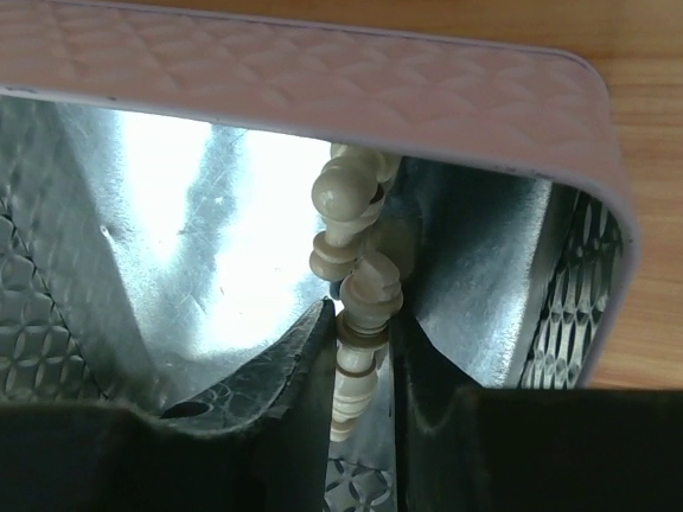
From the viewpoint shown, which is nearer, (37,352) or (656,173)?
(656,173)

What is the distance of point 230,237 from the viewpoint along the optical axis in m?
0.154

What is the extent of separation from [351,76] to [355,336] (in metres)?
0.075

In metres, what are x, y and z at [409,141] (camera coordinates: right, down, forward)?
(0.009, -0.015, 0.066)

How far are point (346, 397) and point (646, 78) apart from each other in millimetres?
112

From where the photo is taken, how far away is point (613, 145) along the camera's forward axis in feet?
0.237

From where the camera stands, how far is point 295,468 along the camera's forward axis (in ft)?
0.237

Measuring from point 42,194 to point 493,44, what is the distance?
0.141 m

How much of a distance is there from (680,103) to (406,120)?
65 millimetres

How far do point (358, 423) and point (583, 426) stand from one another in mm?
172

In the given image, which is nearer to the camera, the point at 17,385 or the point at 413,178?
the point at 413,178

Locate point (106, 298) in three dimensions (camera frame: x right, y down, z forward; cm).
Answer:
(-8.4, 1.5, 18.9)

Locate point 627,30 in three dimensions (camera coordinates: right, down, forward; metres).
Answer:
(0.054, -0.043, 0.091)

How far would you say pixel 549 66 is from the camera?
0.092 meters

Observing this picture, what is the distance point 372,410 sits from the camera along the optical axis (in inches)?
7.38

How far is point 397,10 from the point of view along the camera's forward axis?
102mm

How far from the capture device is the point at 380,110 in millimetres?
73

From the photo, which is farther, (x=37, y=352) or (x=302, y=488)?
(x=37, y=352)

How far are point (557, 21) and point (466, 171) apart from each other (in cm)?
3.6

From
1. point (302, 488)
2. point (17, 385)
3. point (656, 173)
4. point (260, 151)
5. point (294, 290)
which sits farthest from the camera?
point (17, 385)

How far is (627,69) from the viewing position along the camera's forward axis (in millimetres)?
95

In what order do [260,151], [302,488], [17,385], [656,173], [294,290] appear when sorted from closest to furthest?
[302,488] → [656,173] → [260,151] → [294,290] → [17,385]

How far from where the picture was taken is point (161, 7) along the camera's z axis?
11.7 centimetres
